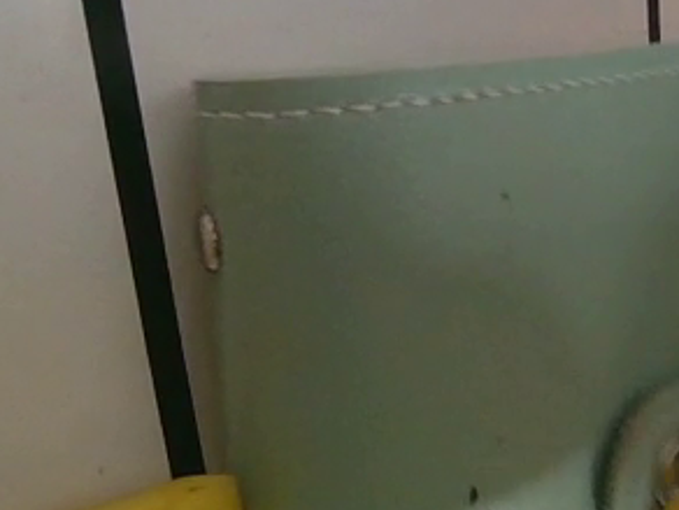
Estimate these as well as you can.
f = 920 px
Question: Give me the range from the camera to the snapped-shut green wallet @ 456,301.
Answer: 9.7 cm or so.

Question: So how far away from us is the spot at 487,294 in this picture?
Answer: Around 9.8 cm.

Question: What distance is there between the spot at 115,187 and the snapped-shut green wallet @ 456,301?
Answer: Straight line: 3.6 cm.

